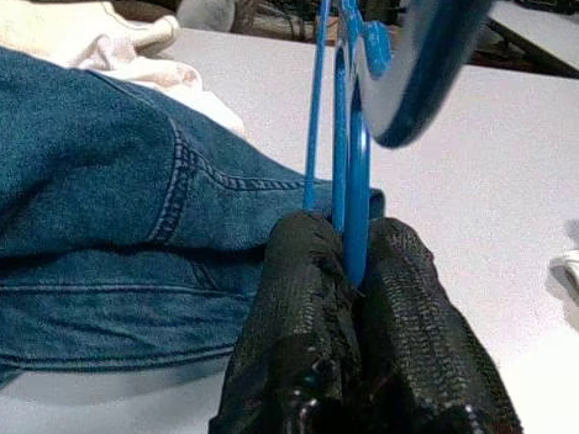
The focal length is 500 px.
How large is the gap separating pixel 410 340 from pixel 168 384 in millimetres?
180

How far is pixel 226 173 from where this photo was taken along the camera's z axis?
0.24m

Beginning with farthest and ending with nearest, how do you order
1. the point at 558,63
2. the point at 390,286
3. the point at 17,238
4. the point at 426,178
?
the point at 558,63 → the point at 426,178 → the point at 17,238 → the point at 390,286

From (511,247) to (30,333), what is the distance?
0.910 feet

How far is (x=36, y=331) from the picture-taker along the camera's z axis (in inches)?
8.40

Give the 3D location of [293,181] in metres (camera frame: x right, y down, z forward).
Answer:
(0.002, -0.018, 0.259)

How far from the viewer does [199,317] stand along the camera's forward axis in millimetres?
232

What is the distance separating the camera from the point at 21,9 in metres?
0.47

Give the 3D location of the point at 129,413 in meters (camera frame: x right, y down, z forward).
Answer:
(-0.065, 0.080, 0.207)

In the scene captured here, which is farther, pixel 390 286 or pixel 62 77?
pixel 62 77

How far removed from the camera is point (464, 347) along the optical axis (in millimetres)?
63

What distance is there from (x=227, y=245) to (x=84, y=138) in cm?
8.0

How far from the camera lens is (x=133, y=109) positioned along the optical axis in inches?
8.34

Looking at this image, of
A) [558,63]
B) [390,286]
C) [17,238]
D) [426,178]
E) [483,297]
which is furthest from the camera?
[558,63]

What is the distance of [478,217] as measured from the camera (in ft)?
1.13

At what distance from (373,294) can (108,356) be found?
178 millimetres

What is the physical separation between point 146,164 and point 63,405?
104 millimetres

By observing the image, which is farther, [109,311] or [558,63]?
[558,63]

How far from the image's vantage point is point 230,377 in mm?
65

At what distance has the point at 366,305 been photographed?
74 millimetres

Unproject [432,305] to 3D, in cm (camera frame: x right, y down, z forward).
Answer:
(2.0, 1.2, 6.8)

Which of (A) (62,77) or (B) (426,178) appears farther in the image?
(B) (426,178)

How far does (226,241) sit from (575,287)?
0.715 ft
